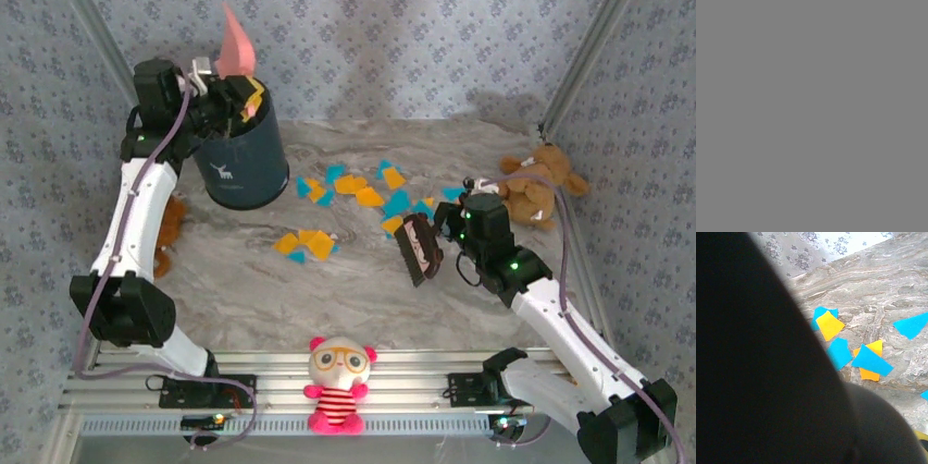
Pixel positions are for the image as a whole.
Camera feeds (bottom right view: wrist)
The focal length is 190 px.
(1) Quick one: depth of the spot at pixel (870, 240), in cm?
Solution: Around 47.5 centimeters.
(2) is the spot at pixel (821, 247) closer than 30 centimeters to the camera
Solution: no
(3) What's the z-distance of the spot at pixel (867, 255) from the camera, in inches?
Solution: About 18.7 inches from the camera.
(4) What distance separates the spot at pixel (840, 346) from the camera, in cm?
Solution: The camera is 37.6 centimeters from the spot at pixel (840, 346).
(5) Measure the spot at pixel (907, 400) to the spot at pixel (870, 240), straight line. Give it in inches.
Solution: Best guess: 16.1 inches.
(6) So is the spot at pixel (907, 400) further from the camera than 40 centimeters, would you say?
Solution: no
